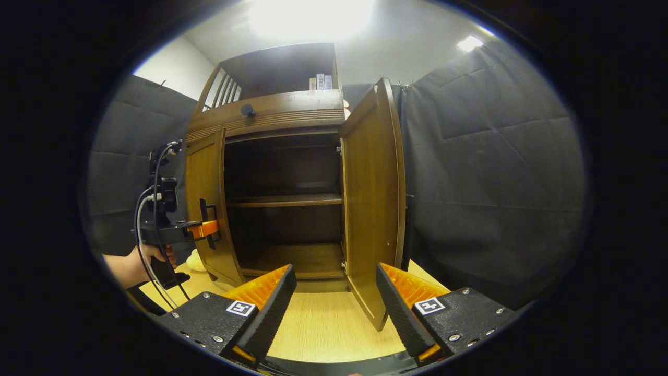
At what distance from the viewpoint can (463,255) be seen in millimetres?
554

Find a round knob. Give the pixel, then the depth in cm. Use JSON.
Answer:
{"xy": [247, 110], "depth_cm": 37.8}

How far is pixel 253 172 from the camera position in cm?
78.7

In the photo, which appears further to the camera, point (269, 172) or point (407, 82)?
point (407, 82)

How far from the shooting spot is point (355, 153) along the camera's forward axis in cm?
35.3

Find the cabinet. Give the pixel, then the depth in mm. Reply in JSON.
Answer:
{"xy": [284, 157], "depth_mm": 782}

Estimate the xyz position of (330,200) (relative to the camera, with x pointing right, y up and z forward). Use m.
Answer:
(-0.013, -0.028, 0.486)

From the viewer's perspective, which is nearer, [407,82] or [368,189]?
[368,189]

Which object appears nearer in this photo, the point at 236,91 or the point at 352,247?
the point at 352,247

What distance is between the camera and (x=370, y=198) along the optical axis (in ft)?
0.927

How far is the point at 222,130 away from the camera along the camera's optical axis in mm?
303

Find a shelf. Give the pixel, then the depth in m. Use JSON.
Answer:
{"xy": [284, 200], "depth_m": 0.502}

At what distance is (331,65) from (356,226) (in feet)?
2.714

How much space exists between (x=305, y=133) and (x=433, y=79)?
0.941 m

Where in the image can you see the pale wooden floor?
(323, 328)

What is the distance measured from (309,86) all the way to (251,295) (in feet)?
3.115

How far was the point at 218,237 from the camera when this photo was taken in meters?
0.329

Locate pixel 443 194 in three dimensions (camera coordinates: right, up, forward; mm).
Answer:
(547, -13, 716)

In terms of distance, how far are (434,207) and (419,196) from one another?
14.1 cm

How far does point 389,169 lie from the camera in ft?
0.672

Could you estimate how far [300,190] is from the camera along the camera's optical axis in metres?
0.803
